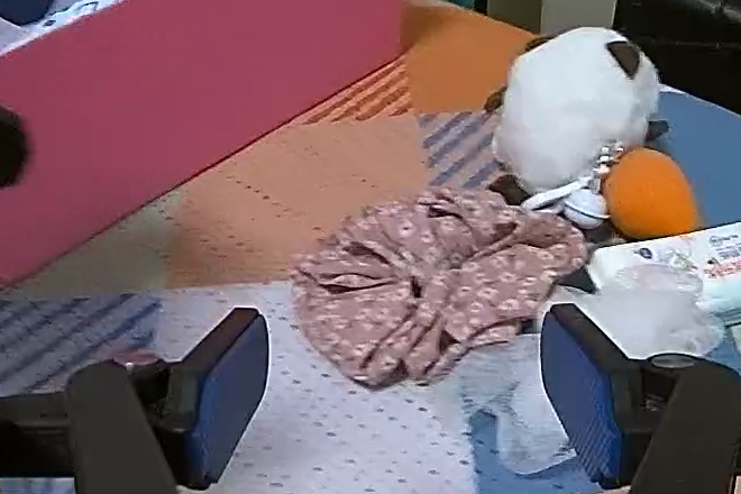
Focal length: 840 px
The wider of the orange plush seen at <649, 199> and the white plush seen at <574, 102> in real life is the white plush.
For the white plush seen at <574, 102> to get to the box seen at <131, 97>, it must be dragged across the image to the left.
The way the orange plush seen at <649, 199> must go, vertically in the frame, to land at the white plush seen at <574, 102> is up.
